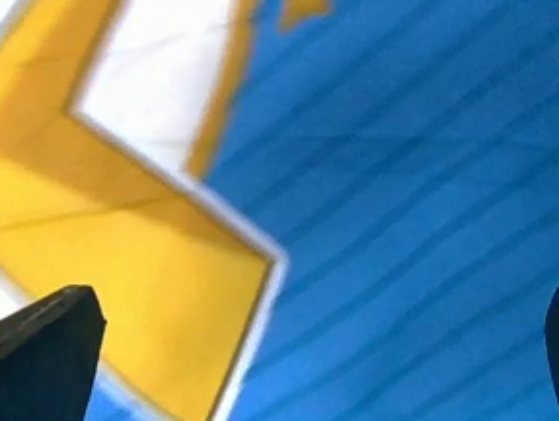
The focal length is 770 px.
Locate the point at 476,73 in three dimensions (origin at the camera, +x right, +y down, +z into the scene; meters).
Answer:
(0.044, -0.031, 0.168)

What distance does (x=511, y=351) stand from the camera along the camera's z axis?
0.18 meters

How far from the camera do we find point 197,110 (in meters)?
0.18

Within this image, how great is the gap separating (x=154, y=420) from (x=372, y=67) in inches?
4.17

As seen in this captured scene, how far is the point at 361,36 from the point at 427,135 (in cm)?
2.7

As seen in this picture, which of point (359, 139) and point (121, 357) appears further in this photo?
point (121, 357)

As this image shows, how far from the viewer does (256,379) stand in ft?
0.64

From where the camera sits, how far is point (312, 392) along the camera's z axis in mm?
194

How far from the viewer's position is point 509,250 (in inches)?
7.02

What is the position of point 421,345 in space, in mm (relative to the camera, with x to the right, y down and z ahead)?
(35, 33, 188)

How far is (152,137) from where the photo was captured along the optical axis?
0.594ft

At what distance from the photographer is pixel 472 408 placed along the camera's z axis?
0.19 metres

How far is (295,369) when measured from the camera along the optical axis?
0.19m

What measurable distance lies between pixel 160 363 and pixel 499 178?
0.10 meters

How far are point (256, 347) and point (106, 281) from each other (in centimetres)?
4.1

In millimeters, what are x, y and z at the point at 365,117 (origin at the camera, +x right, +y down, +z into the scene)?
(20, -21, 174)

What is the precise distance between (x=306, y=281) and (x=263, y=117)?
41 millimetres

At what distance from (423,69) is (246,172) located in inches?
1.86

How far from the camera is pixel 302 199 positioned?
0.594ft

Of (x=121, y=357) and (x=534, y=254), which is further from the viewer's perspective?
(x=121, y=357)
